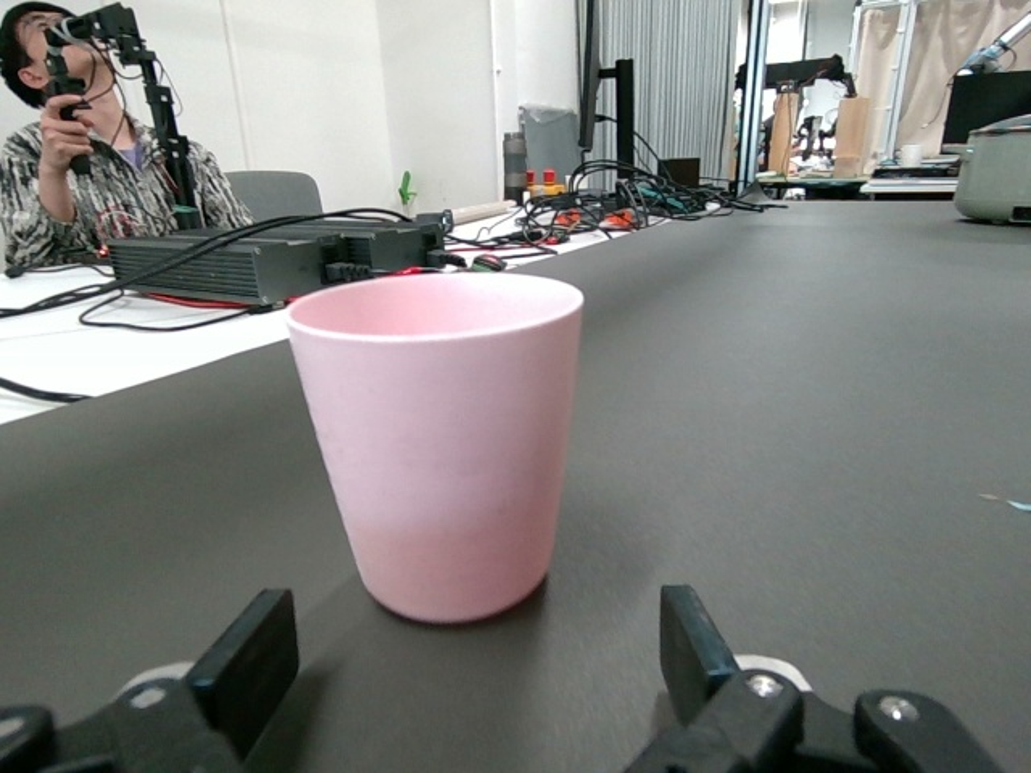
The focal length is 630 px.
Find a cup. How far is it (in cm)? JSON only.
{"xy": [437, 459], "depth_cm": 13.7}
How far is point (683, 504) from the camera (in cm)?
21.9
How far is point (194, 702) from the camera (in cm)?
10.4
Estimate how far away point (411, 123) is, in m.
2.817
